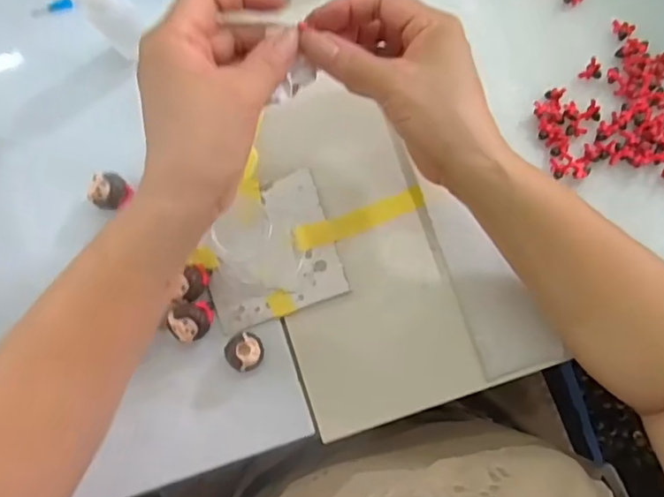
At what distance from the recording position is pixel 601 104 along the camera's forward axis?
1.237ft

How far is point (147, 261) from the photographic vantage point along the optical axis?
0.277 metres

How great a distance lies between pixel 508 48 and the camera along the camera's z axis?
1.309 ft

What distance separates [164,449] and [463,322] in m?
0.212

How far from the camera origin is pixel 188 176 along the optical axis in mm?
277

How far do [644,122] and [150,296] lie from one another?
0.333m

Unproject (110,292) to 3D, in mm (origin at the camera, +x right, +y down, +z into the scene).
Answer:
(-101, 21, 269)

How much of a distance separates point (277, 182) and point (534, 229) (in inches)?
7.21

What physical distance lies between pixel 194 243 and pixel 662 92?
326mm

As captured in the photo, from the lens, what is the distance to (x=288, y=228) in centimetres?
38.7

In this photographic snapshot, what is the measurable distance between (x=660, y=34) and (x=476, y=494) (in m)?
0.339

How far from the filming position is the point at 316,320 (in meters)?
0.380

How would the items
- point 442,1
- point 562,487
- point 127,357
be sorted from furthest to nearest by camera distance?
point 442,1
point 127,357
point 562,487

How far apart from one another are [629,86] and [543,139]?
71 millimetres

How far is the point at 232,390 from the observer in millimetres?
376

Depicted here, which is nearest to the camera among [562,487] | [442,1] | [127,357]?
[562,487]

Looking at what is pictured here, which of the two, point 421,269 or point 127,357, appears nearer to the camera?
point 127,357

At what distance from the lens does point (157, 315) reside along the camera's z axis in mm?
305

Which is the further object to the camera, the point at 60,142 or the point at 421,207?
the point at 60,142

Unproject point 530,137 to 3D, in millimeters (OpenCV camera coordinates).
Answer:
(138, -77, 382)

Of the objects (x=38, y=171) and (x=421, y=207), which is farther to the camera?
(x=38, y=171)

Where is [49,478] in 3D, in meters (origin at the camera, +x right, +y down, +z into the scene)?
(-0.133, 0.110, 0.274)

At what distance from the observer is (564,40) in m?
0.394
